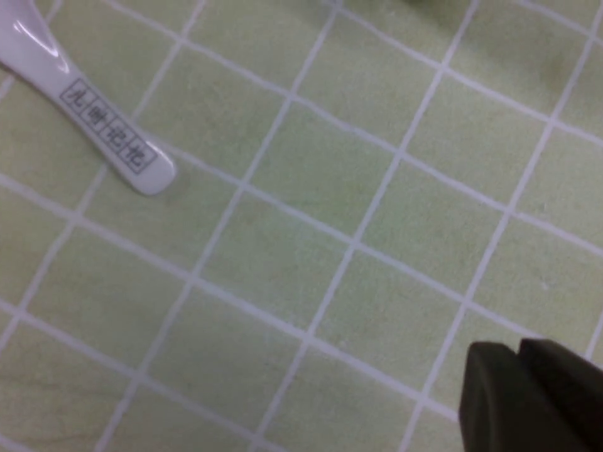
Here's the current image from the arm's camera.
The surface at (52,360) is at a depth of 21.0cm.
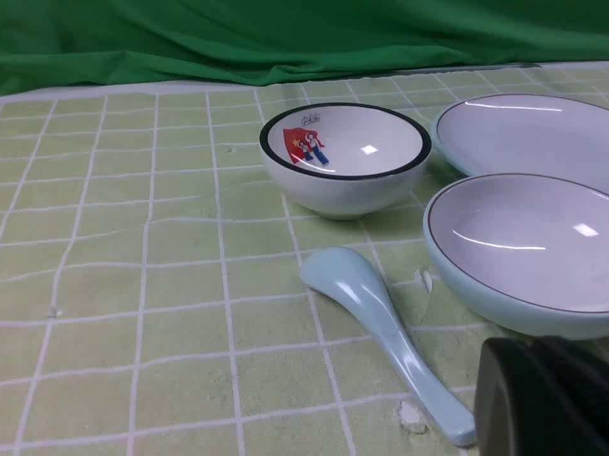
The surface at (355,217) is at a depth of 38.0cm.
